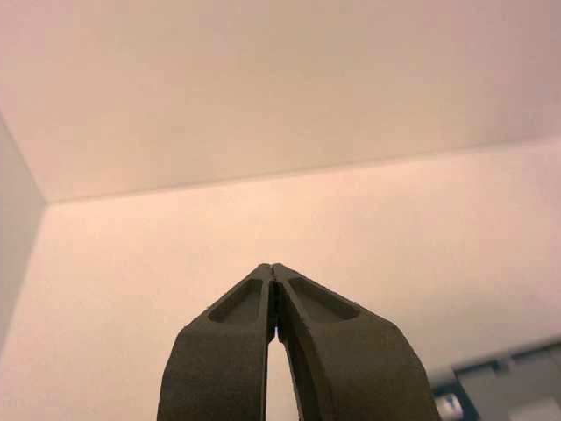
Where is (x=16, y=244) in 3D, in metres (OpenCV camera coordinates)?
(-0.381, 0.049, 0.513)

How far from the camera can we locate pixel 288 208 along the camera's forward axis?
2.081 ft

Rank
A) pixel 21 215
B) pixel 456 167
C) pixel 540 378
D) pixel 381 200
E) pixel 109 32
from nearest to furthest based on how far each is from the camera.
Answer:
pixel 540 378
pixel 109 32
pixel 21 215
pixel 381 200
pixel 456 167

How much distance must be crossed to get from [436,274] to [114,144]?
51.4 cm

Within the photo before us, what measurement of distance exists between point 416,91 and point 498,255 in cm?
27.7

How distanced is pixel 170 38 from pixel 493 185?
580mm

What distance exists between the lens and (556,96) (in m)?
0.690

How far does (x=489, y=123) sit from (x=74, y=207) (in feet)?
2.423

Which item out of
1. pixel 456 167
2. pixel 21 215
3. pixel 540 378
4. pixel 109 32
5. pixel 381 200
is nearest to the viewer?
pixel 540 378

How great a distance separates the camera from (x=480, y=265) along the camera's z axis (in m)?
0.569

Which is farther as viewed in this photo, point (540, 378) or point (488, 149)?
point (488, 149)

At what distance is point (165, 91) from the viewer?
0.524m

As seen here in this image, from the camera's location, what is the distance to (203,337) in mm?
81

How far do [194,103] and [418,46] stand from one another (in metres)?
0.332

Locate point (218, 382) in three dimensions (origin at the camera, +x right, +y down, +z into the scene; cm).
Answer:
(-1.1, 3.2, 6.8)

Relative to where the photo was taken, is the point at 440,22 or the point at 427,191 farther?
the point at 427,191

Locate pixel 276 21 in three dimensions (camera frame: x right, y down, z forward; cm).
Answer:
(-0.6, -24.3, 49.0)

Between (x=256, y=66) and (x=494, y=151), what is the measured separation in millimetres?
501

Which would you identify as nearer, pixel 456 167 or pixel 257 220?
pixel 257 220

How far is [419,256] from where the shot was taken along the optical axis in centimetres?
57.4

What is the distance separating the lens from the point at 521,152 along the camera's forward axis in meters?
0.756

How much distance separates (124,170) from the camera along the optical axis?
1.983 feet

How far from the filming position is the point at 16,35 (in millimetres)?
433
